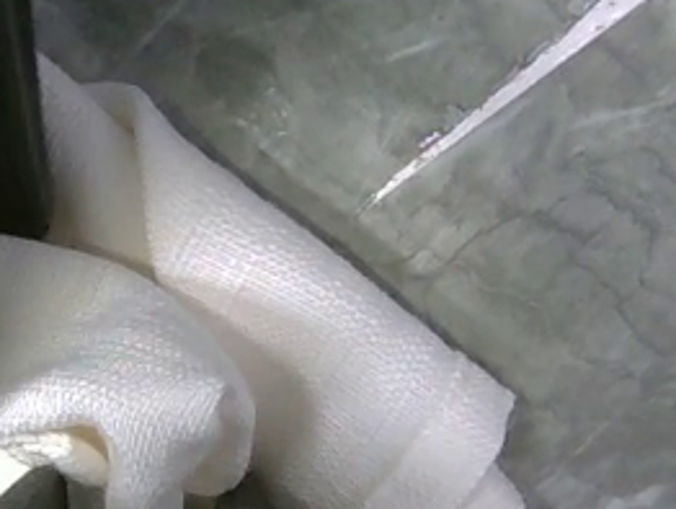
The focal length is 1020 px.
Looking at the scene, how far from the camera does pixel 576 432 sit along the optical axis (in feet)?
0.458

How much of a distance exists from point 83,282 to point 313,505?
1.62 inches

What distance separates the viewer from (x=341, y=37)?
0.133 metres

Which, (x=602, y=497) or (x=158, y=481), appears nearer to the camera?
(x=158, y=481)

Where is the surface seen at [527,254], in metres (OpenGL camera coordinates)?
(0.024, 0.000, -0.135)

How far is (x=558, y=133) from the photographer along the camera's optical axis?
0.131m

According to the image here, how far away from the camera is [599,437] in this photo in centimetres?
13.9

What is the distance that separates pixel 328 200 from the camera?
5.47 inches

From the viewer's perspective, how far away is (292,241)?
0.133 meters

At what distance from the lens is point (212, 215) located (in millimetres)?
131

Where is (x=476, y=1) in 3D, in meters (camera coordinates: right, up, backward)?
(0.016, 0.030, -0.129)

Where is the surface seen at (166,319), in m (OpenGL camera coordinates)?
(-0.022, -0.008, -0.126)

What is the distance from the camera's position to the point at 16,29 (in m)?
0.114

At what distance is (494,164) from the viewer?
133 mm

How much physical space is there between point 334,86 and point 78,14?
37mm

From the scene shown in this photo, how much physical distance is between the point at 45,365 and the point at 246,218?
0.032 meters

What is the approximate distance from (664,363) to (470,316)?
0.080ft
